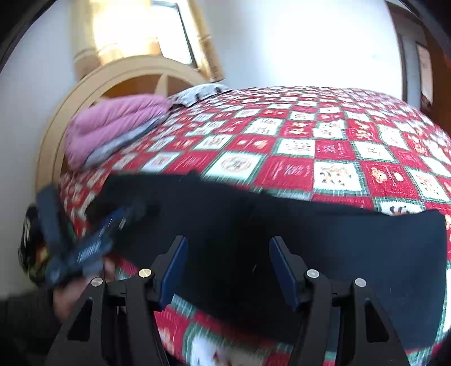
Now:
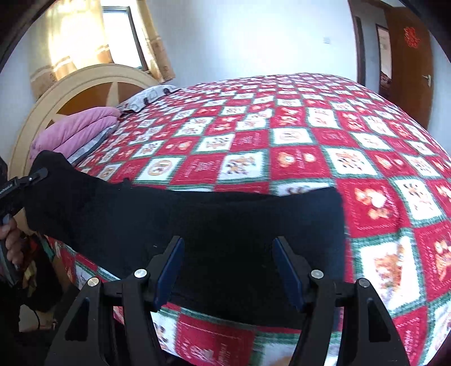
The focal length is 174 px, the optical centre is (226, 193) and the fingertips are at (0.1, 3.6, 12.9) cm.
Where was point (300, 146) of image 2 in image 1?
[386, 164]
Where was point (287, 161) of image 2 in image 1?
[380, 177]
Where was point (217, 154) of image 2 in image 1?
[304, 159]
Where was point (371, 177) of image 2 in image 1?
[445, 203]
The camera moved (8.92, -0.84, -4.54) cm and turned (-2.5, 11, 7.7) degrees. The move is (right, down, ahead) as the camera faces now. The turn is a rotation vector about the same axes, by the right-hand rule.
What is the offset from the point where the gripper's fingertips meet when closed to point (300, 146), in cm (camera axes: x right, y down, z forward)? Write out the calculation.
Match in image 1: (386, 164)
Lens distortion: too large to triangulate
Estimated depth ≈ 29.1 cm
Right of the camera ≈ 13.6 cm
Down from the camera ≈ -8.6 cm
Offset = (right, down, depth) - fingertips = (13.6, -8.6, 29.1) - (0.1, 3.6, 12.9) = (13.5, -12.2, 16.2) cm
If I closed now, would that point be between the fingertips? no
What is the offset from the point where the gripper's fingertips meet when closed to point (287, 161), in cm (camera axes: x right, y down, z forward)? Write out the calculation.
Match in image 1: (380, 177)
Lens distortion: too large to triangulate
Estimated depth ≈ 26.7 cm
Right of the camera ≈ 9.9 cm
Down from the camera ≈ -5.3 cm
Offset = (right, down, depth) - fingertips = (9.9, -5.3, 26.7) - (0.1, 3.6, 12.9) = (9.8, -8.9, 13.8) cm
If I closed now, would that point be between the fingertips? no
